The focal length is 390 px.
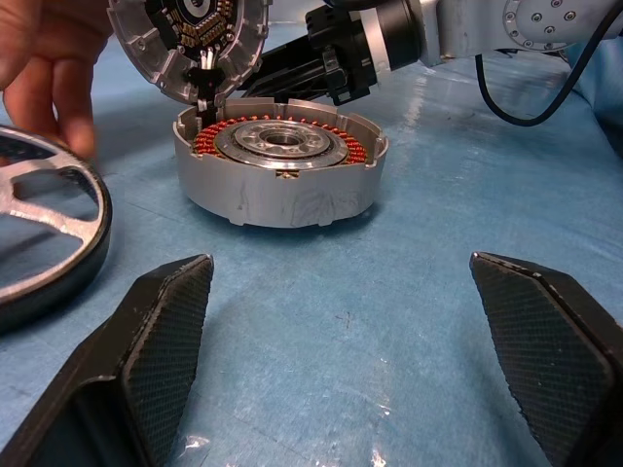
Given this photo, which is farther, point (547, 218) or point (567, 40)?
point (567, 40)

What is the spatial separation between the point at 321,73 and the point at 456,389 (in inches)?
8.71

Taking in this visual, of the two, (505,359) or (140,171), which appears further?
(140,171)

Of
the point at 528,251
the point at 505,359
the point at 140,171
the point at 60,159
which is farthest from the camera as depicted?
the point at 140,171

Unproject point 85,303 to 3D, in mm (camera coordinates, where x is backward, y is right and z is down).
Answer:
(-117, -70, 20)

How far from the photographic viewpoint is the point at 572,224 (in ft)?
0.654

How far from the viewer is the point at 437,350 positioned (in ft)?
0.390

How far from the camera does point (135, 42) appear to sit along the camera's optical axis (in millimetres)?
148

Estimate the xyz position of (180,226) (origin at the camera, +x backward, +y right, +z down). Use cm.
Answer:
(-15.7, -5.4, -0.5)

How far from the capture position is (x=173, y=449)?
0.086m

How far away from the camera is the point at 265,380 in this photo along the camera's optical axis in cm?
10.3

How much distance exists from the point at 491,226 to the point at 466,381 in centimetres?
10.1

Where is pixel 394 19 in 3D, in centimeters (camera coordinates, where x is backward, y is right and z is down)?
(-24.5, 5.4, -14.3)

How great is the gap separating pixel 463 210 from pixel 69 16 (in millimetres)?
211

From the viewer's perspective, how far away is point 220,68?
18.6 cm

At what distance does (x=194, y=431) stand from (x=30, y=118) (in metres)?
0.168

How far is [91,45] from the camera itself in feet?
0.611

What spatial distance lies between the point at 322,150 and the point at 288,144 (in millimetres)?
21

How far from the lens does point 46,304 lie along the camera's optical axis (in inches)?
4.29

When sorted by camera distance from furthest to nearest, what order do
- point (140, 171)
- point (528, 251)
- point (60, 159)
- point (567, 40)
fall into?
point (567, 40) > point (140, 171) > point (528, 251) > point (60, 159)

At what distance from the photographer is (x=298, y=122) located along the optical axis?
0.196m

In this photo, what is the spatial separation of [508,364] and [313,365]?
0.166 ft

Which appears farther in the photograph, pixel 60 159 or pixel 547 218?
pixel 547 218
